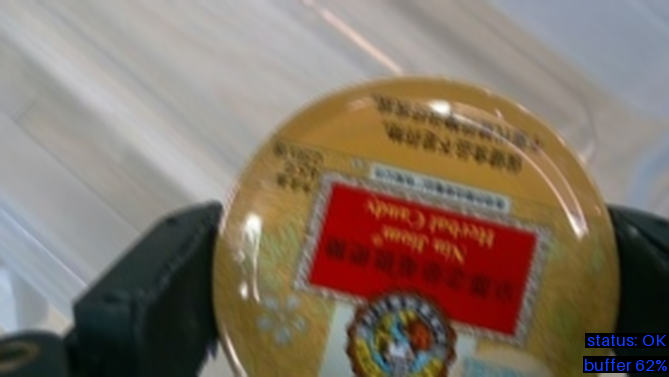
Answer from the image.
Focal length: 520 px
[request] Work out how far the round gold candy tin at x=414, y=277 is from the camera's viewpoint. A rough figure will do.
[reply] Estimated at 0.08 meters.
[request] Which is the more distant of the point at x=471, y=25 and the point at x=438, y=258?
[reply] That's the point at x=471, y=25.
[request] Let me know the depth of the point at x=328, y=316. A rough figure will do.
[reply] Maybe 0.08 meters.
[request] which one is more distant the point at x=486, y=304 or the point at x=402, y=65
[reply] It's the point at x=402, y=65.
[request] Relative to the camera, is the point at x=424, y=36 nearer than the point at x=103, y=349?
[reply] no
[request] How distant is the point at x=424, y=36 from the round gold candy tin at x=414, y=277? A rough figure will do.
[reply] Approximately 0.19 meters.
